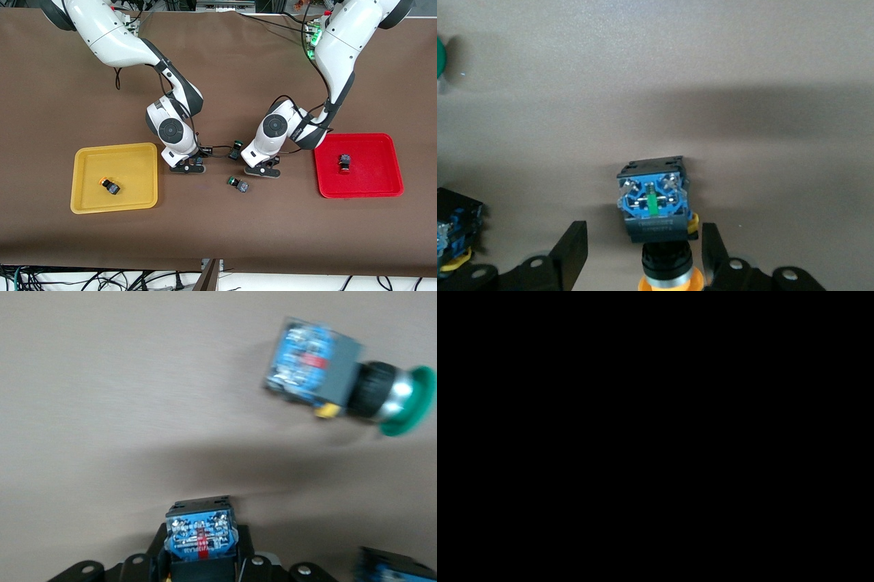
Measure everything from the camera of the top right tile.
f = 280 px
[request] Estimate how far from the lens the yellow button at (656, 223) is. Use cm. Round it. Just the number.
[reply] 14
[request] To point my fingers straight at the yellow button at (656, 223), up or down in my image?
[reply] up
